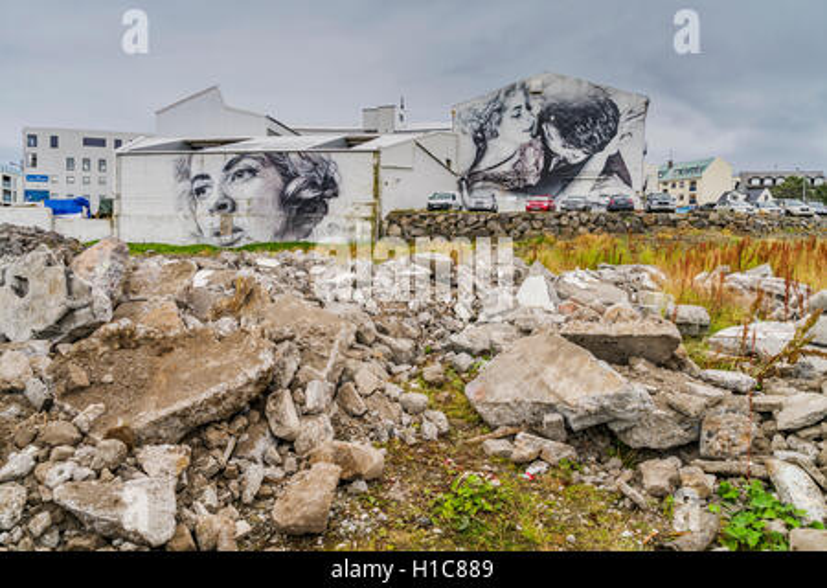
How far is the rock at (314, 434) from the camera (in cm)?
349.8
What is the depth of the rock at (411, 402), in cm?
421.1
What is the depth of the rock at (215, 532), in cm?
264.5
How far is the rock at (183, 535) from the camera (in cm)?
258.2
